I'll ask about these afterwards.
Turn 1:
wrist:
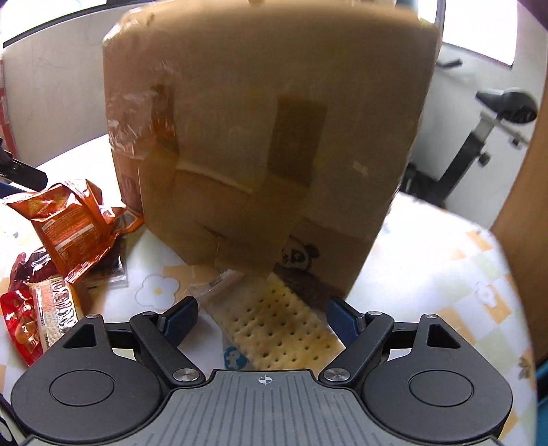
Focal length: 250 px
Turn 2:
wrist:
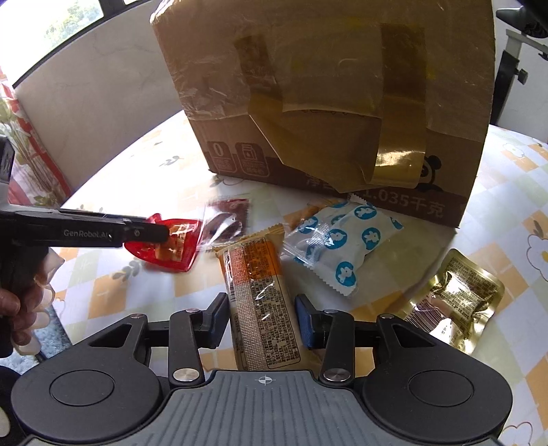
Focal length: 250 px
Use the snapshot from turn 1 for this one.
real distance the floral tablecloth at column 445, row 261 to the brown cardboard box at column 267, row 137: 29 cm
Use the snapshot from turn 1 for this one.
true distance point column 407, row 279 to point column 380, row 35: 25 cm
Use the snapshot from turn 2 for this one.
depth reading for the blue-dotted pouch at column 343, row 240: 18 cm
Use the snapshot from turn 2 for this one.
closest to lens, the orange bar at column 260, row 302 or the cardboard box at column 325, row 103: the orange bar
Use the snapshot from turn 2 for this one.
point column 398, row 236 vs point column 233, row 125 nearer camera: point column 398, row 236
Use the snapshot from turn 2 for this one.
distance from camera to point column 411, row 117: 14 cm
